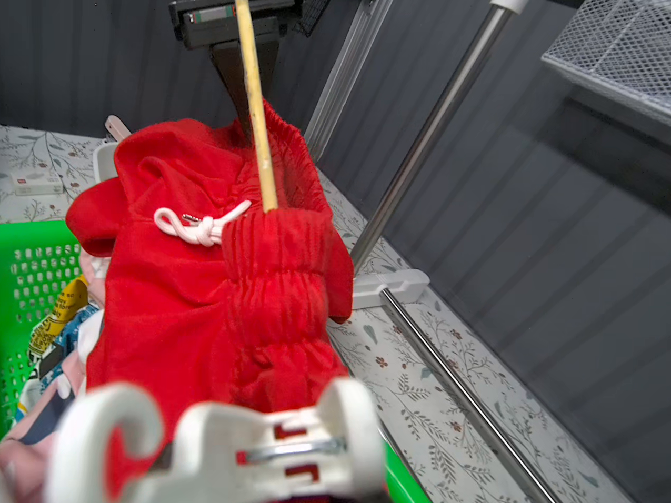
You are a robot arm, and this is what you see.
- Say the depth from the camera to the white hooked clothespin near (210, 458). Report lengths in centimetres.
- Somewhere near 6.1 cm.
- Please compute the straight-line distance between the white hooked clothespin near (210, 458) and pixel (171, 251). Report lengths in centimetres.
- approx 13.5 cm
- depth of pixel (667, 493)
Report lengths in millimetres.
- Its depth is about 537 mm.
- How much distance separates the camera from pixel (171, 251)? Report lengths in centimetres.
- Around 17.4 cm.
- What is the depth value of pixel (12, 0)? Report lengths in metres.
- Close to 0.442 m.
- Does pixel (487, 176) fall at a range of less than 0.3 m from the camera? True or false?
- False.
